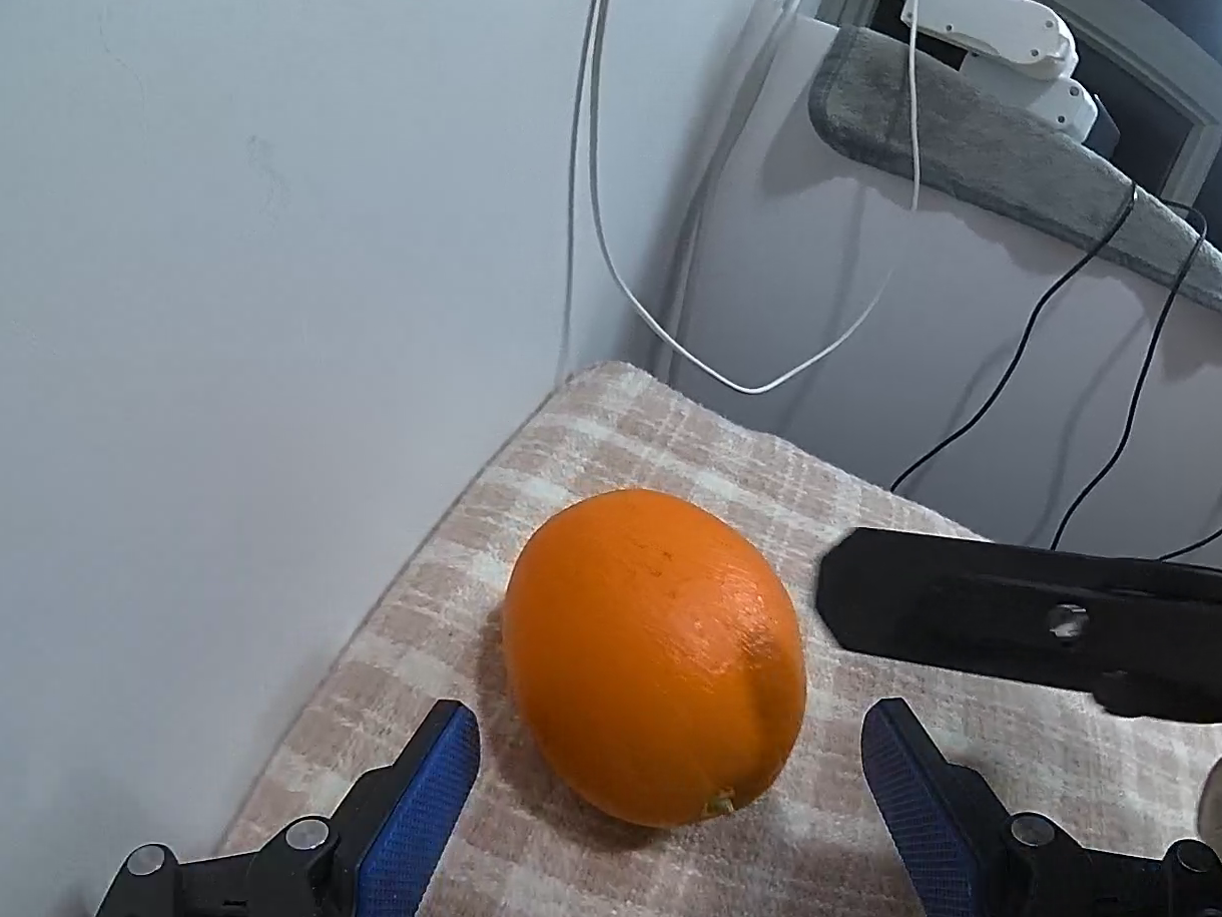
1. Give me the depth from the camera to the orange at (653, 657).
about 10.3 centimeters
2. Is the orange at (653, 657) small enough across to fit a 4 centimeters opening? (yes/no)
no
